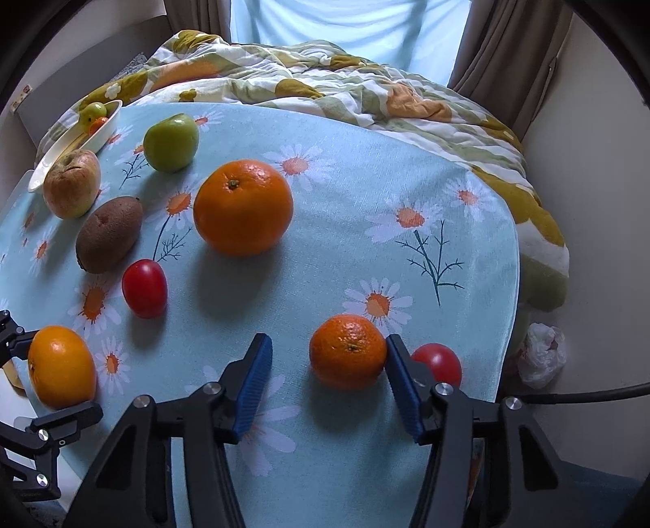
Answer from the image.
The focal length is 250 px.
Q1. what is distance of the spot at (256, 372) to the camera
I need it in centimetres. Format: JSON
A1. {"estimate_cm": 9.2}

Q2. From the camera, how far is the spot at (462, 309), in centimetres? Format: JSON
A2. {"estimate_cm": 14.2}

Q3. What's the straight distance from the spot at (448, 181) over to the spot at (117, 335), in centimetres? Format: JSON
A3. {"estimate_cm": 29.0}

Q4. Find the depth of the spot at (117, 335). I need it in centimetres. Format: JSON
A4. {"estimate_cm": 11.7}

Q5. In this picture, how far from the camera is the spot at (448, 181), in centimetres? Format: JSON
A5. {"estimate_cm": 19.7}

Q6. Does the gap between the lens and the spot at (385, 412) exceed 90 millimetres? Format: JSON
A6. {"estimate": true}

